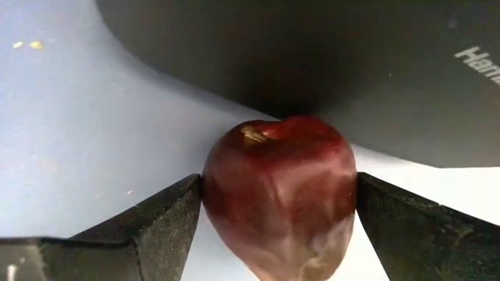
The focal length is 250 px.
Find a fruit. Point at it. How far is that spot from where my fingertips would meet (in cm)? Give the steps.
Where the fingertips would meet: at (275, 187), depth ≈ 11.0 cm
Fruit: at (280, 170), depth ≈ 8.7 cm
Forward = object depth - fingertip depth = 8.7 - 11.0 = -2.3 cm
Right of the fingertips ≈ 0.0 cm
Down from the fingertips ≈ -1.0 cm
Straight-line distance = √(forward² + right² + down²) = √((-2.3)² + 0.0² + (-1.0)²) = 2.5 cm
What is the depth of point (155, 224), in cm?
6.9
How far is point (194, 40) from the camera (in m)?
0.083
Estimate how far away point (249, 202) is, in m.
0.091
